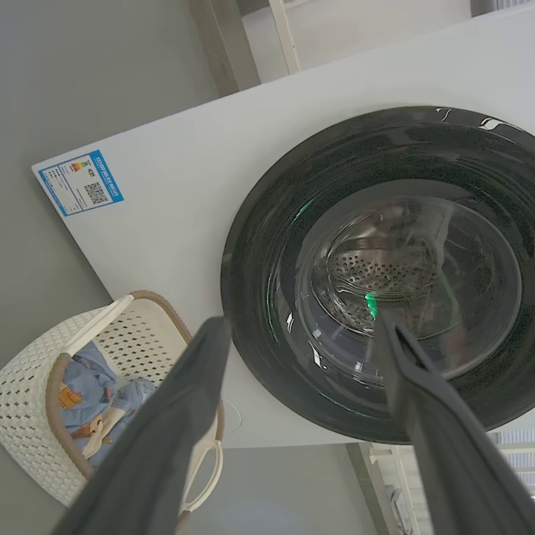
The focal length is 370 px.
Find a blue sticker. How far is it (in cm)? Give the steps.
Pixel: (79, 180)
Edges: (71, 159), (89, 209)
Size in the image = sqrt((89 - 71)**2 + (209 - 159)**2) = 53 px
Actual size ~ 6.5 cm
Distance from the camera = focal length * actual size / size in the image = 370 * 6.5 / 53 = 45.4 cm
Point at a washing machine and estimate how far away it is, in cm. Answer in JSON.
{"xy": [456, 180], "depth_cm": 39.7}
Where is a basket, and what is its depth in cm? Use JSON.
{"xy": [136, 329], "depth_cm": 51.9}
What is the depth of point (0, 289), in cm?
41.5
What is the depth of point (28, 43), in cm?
50.1
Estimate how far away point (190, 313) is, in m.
0.54
